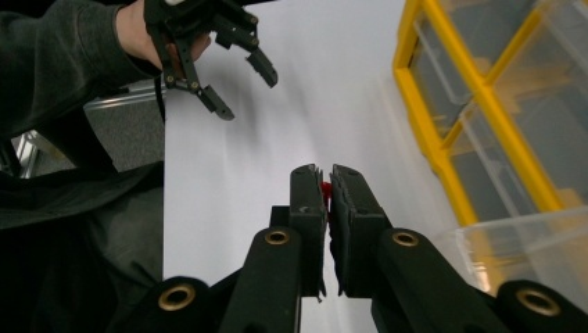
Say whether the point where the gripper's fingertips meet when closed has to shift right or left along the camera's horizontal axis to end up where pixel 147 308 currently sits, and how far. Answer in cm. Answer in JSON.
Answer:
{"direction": "left", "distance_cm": 3.5}

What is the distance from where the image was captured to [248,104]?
0.400 meters

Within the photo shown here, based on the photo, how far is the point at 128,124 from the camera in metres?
1.180

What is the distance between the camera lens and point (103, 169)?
0.566 m

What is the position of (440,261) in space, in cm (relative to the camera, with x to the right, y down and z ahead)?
(3.0, 2.0, 6.2)

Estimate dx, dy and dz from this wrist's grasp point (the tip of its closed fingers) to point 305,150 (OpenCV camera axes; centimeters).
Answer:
(0.5, -2.5, 24.8)

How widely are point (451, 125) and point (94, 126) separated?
1298 millimetres

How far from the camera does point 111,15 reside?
318 millimetres

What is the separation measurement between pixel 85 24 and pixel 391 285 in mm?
392

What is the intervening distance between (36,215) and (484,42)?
48.8 cm

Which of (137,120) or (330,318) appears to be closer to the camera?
(330,318)

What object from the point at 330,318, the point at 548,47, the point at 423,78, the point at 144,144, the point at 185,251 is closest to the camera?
the point at 548,47

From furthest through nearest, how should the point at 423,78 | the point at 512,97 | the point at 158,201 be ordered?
1. the point at 158,201
2. the point at 423,78
3. the point at 512,97

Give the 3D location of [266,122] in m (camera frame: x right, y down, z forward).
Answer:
(-0.034, -0.055, 0.385)

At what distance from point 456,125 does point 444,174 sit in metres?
0.057

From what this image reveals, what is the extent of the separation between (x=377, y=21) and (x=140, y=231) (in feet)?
1.516

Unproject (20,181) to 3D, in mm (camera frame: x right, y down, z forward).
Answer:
(-378, 20, 413)

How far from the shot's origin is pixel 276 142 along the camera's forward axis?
36.9 cm

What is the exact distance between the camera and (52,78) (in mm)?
336

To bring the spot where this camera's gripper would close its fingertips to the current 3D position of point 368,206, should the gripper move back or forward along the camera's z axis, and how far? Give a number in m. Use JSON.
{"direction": "back", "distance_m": 0.032}

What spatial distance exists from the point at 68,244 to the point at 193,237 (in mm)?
183

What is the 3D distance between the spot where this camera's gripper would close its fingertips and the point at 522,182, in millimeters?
178

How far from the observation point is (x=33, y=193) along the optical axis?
0.410 m

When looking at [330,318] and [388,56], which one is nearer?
[330,318]

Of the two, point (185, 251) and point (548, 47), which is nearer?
point (548, 47)

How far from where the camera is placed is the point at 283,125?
0.380 meters

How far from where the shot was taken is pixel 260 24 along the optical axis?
18.60 inches
